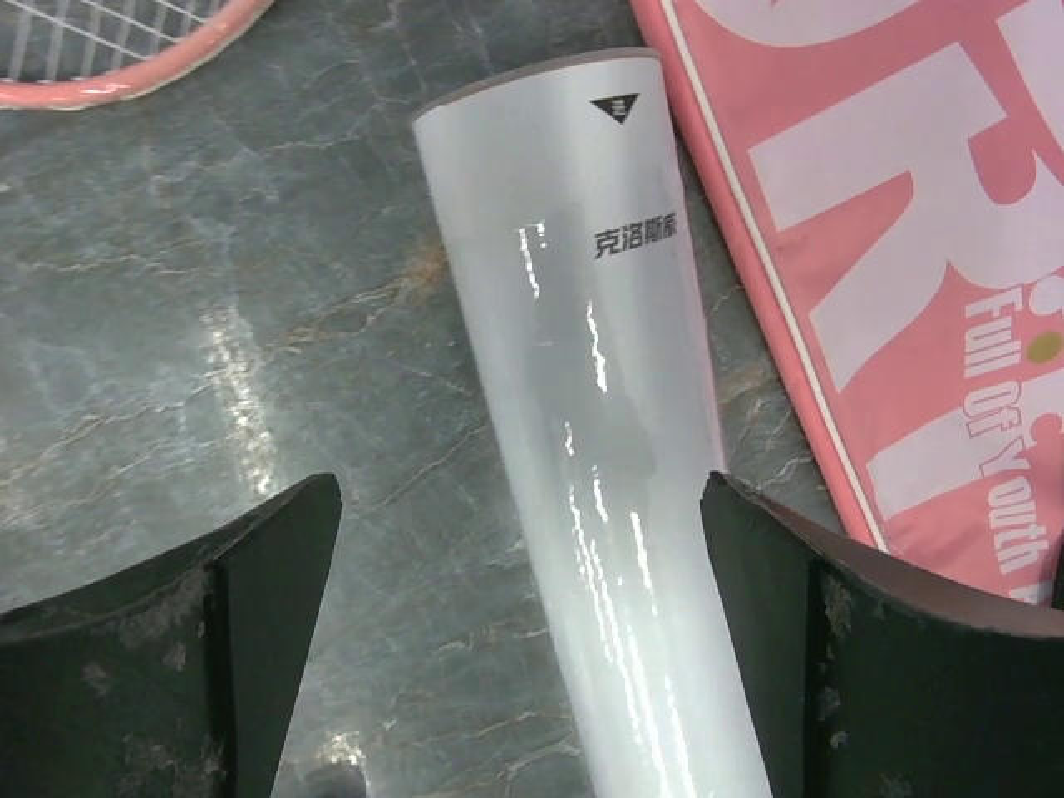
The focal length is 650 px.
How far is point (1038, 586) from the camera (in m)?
0.248
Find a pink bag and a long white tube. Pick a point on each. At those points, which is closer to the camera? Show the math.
Pink bag: at (876, 140), depth ≈ 19.4 cm
Long white tube: at (549, 158), depth ≈ 14.5 cm
Comparison: 14.5 < 19.4
Answer: long white tube
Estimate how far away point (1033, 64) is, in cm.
19.3
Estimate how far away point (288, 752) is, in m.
0.254
